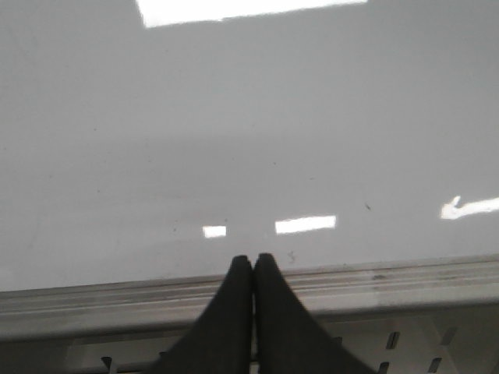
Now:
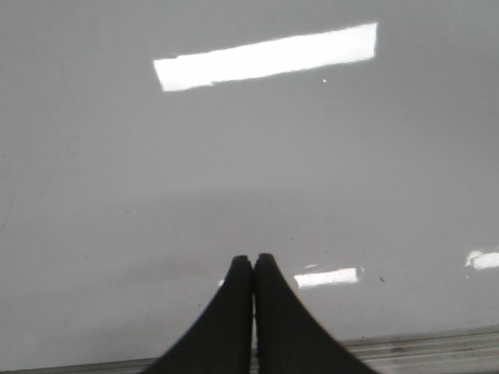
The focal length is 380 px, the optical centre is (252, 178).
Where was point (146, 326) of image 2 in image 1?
[118, 250]
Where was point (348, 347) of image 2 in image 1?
[329, 273]
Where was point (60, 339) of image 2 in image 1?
[24, 261]
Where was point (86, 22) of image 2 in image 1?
out of view
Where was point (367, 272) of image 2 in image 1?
[353, 199]
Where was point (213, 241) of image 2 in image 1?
[190, 164]
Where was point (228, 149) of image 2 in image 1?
[208, 61]
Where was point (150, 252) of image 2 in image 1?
[122, 173]
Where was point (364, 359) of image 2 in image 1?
[344, 285]
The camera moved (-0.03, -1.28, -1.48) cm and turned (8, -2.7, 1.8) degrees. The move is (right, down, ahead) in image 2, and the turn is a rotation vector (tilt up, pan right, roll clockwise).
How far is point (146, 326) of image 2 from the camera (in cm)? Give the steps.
In image 1: (118, 250)
Lens distortion: small
Corrected for the turn = (118, 250) rotated by (-8, 2.7, -1.8) degrees = (136, 309)
Shift in y = 309 - 326 = -17 px
Pixels from centre = 309 - 178 = 131 px
Depth = (focal length * move down - pixels from centre * move ahead) / shift = (380 * (-1.28) - 131 * (-1.48)) / (-17) = (-486.4 - (-193.88)) / (-17) = -292.52 / (-17) = 17.2 cm
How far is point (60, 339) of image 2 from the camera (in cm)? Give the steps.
In image 1: (24, 261)
Lens distortion: small
Corrected for the turn = (24, 261) rotated by (-8, 2.7, -1.8) degrees = (42, 323)
Shift in x = 42 - 60 = -18 px
Pixels from centre = 42 - 252 = -210 px
Depth = (focal length * move right - pixels from centre * move ahead) / shift = (380 * (-0.03) - (-210) * (-1.48)) / (-18) = (-11.4 - 310.8) / (-18) = -322.2 / (-18) = 17.9 cm
